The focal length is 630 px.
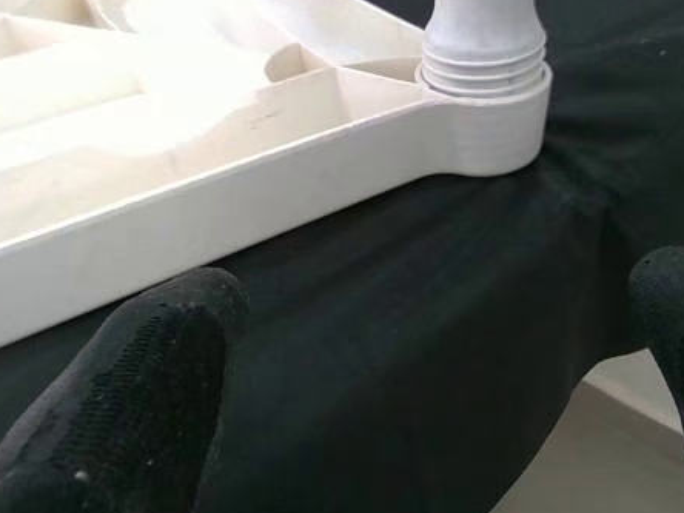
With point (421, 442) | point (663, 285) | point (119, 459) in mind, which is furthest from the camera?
point (421, 442)

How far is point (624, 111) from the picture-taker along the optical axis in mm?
326

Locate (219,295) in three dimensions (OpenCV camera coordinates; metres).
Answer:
(-0.018, 0.005, 0.093)

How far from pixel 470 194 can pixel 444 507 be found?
0.441 ft

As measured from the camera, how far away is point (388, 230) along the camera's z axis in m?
0.271

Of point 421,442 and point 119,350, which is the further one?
point 421,442

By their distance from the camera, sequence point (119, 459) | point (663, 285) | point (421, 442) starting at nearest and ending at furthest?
1. point (119, 459)
2. point (663, 285)
3. point (421, 442)

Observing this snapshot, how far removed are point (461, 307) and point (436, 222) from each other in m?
0.046

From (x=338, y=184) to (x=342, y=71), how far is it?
61mm

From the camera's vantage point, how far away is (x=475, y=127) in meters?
0.279

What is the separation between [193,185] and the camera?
24.4 centimetres

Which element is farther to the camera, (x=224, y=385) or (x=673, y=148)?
(x=673, y=148)

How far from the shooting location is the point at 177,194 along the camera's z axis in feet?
0.806

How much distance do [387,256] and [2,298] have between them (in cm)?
14.1

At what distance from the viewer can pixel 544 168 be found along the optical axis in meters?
0.296

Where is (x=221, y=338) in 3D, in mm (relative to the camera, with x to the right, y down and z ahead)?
(-17, 11, 91)

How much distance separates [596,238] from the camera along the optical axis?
0.906 feet

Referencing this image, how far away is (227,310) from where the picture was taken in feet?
0.307

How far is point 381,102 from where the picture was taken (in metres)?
0.299

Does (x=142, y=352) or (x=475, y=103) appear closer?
(x=142, y=352)

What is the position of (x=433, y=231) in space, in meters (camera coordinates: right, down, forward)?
(0.040, -0.011, 0.269)

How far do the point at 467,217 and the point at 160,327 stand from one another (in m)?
0.212

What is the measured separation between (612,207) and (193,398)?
0.820ft
